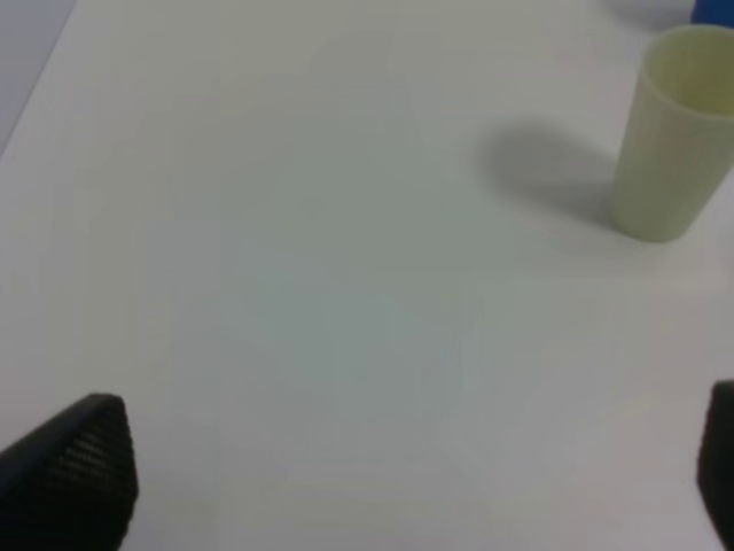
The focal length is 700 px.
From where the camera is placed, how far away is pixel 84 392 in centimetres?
35.6

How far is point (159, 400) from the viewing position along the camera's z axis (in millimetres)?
351

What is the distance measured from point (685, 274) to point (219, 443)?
26.7 centimetres

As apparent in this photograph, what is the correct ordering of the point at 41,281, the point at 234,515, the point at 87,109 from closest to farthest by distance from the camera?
the point at 234,515 → the point at 41,281 → the point at 87,109

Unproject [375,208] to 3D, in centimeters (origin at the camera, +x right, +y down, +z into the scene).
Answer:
(0.6, -3.9, 43.2)

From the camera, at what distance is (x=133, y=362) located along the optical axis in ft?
1.20

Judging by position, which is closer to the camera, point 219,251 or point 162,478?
point 162,478

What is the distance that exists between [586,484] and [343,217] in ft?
0.67

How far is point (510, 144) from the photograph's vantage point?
1.530ft

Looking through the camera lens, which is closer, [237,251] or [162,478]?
[162,478]

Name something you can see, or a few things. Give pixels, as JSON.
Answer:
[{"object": "blue cup", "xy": [713, 10]}]

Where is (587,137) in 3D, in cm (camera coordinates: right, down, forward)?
(14.8, -9.0, 46.9)

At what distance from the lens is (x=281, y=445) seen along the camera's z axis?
33.4 cm

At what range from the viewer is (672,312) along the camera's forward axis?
0.38 metres

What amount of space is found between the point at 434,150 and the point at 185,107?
182 millimetres

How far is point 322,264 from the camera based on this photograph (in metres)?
0.41

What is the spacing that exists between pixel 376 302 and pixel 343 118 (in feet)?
0.53

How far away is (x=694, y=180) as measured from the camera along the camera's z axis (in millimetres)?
358
